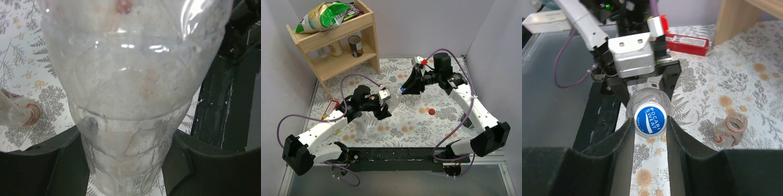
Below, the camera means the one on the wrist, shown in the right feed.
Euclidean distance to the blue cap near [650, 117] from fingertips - 12 millimeters
